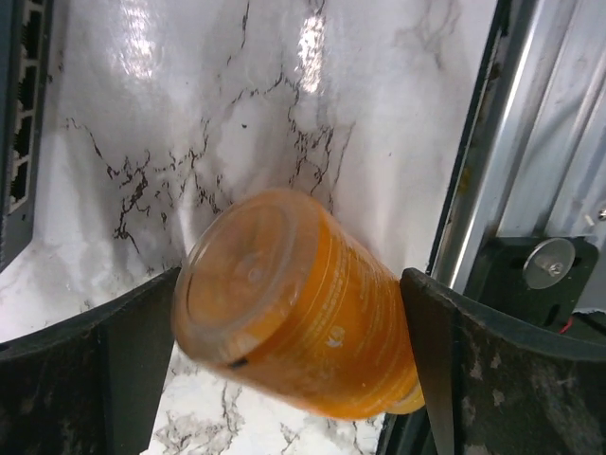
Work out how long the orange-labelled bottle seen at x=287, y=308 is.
roughly 8.6 cm
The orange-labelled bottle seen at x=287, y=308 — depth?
roughly 10.0 cm
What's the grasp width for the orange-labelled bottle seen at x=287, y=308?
roughly 5.5 cm
